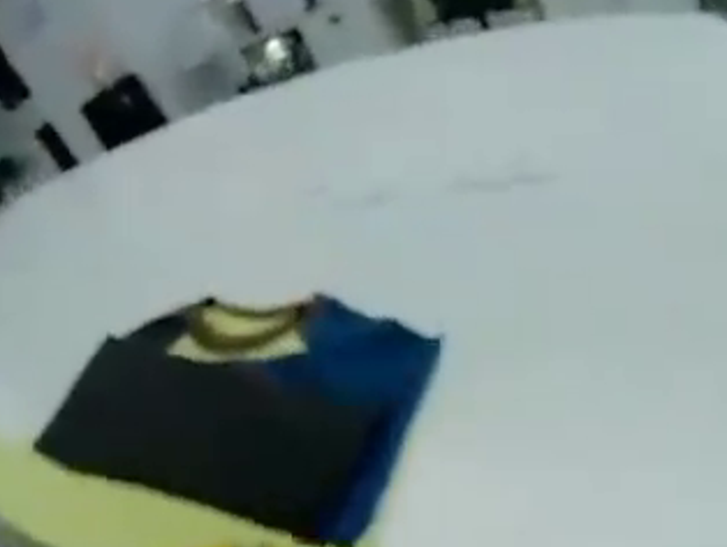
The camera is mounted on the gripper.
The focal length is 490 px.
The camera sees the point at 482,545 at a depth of 213 mm.
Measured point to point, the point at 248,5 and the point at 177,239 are 2118 mm apart.
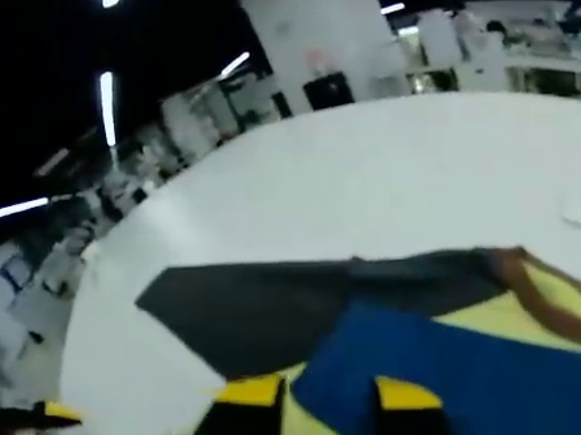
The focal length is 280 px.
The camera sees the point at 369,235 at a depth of 271 mm.
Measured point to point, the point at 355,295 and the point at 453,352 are 92 mm apart.
